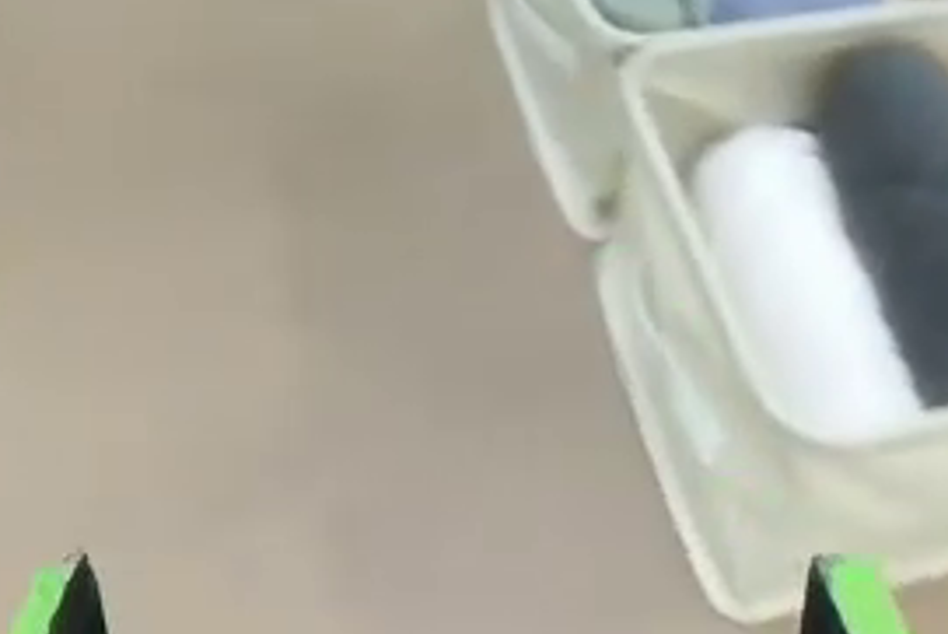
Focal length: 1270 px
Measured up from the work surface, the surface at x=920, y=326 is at 12 centimetres.
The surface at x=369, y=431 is 0 centimetres above the work surface.
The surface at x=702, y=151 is 7 centimetres above the work surface.
